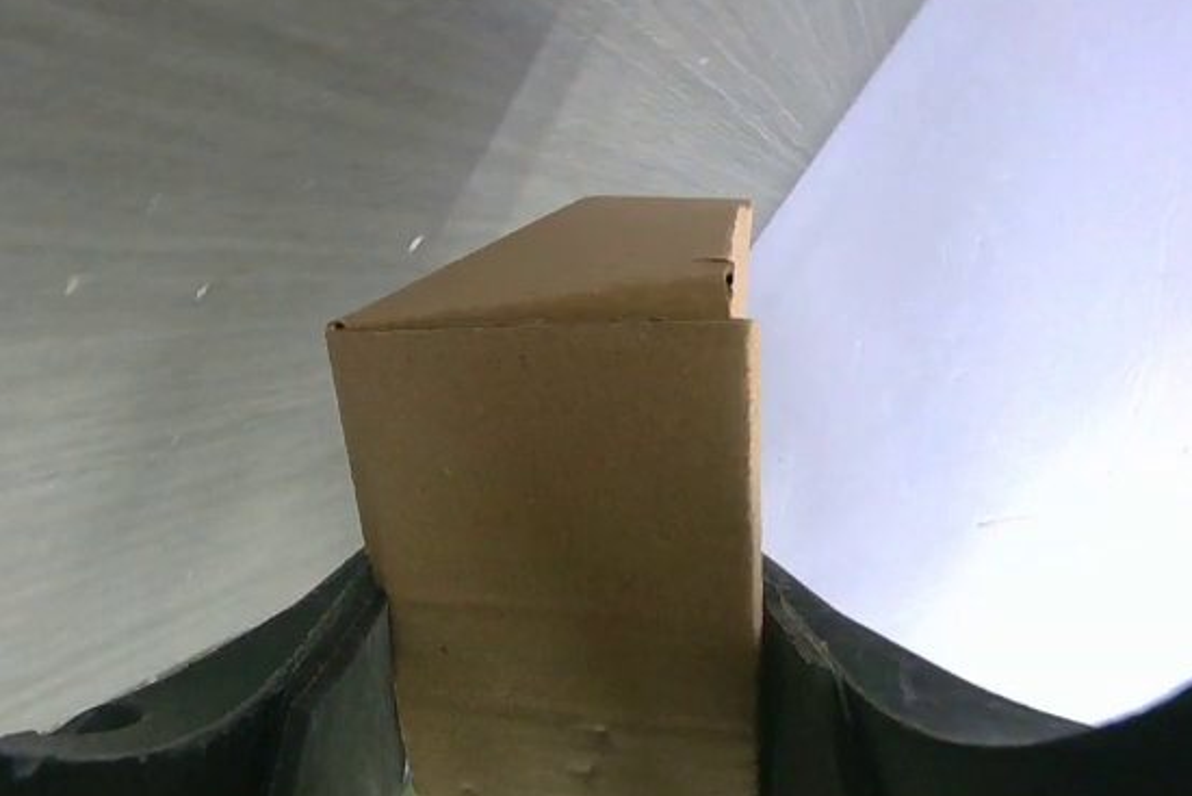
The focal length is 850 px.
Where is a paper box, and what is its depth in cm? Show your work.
Pixel: (547, 402)
Edges: (378, 574), (760, 566)
Apparent span = sqrt((760 - 378)**2 + (574 - 566)**2) = 382 px
Physical span ~ 4.9 cm
Depth = focal length * physical span / apparent span = 850 * 4.9 / 382 = 10.9 cm
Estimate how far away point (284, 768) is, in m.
0.07
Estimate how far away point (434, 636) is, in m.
0.11
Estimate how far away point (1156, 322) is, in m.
0.68
